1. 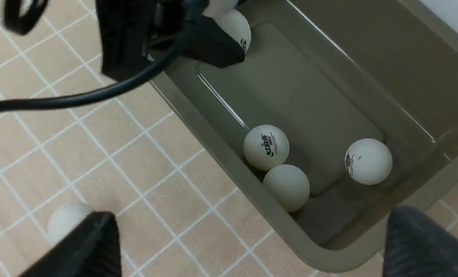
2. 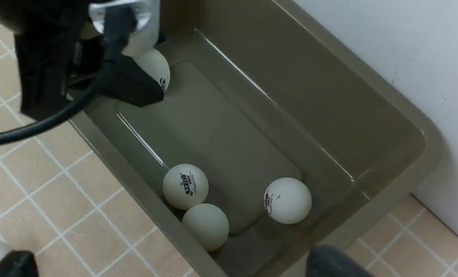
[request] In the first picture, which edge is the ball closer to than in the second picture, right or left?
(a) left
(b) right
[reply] b
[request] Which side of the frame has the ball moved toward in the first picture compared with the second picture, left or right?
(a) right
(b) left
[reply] a
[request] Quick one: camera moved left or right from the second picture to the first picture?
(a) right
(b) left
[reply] b
